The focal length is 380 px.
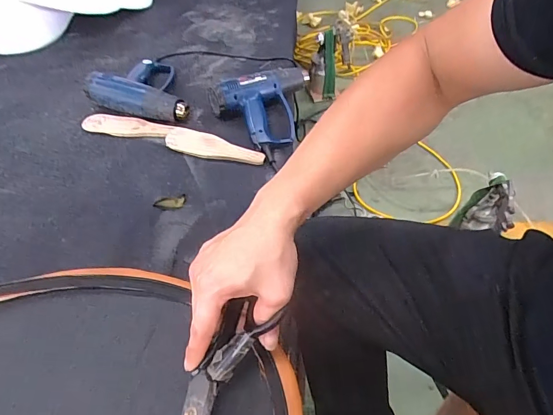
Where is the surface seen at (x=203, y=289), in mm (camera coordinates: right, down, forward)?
(-63, 71, 330)

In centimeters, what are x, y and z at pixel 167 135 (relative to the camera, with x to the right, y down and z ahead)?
(-23.4, -15.6, 82.3)

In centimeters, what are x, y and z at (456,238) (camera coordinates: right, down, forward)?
(22.9, 3.9, 47.4)

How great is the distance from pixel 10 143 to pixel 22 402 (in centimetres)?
67.8

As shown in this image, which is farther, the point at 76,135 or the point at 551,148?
the point at 551,148

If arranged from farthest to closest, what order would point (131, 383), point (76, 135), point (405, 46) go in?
point (76, 135) > point (131, 383) > point (405, 46)

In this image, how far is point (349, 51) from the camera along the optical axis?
1.524m

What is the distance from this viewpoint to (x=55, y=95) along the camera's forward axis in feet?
3.175

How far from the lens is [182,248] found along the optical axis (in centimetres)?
67.7

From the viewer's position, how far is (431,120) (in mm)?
362

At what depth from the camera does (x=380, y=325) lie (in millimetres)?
459

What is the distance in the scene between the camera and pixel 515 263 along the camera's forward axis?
38.4cm

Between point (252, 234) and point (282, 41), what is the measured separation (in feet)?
3.346

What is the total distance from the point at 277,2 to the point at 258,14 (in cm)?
10.0

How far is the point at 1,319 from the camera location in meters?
0.412

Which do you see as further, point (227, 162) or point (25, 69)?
point (25, 69)

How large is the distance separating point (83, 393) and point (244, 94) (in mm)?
637

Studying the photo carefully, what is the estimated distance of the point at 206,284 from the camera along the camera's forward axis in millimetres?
329

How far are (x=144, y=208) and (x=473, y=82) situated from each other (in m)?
0.583

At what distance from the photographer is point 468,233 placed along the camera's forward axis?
0.473 meters

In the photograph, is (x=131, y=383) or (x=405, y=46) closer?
(x=405, y=46)

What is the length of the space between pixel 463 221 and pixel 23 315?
0.888 meters

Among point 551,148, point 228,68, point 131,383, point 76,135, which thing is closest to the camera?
point 131,383
